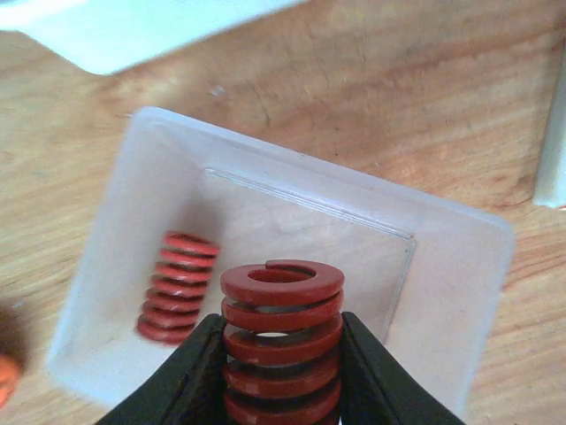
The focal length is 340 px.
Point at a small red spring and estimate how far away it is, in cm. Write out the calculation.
Pixel: (281, 376)
Opposite edges: (225, 342), (338, 342)
Apparent size = 338 - 225 = 113 px
Physical size ≈ 2.6 cm
Distance from the camera = focal length * physical size / apparent size = 340 * 2.6 / 113 = 7.8 cm
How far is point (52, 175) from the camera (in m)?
0.205
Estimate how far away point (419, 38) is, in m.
0.194
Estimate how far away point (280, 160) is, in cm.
15.5
